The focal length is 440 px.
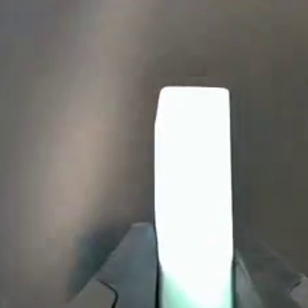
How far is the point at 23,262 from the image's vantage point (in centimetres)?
14.8

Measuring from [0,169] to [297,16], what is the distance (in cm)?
15.9

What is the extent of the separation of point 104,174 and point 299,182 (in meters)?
0.085

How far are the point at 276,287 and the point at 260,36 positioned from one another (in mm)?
159

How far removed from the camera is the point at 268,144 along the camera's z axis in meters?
0.191

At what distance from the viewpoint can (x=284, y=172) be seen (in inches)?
7.44

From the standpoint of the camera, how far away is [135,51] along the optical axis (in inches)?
7.34

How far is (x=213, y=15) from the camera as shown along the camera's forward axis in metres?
0.204

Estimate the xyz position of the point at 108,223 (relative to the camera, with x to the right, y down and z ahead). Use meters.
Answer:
(-0.017, 0.026, 0.160)

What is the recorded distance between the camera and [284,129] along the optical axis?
0.643ft

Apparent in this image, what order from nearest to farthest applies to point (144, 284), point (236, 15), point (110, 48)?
point (144, 284)
point (110, 48)
point (236, 15)

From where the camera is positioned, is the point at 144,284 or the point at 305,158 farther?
the point at 305,158

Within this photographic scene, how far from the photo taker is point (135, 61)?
18.5 centimetres

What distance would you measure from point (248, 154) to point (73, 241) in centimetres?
8.2

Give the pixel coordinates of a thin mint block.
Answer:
[192, 222]

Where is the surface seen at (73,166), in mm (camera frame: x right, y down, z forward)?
(-30, 5, 163)

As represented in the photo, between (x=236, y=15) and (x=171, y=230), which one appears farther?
(x=236, y=15)

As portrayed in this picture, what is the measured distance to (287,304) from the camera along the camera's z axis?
66mm
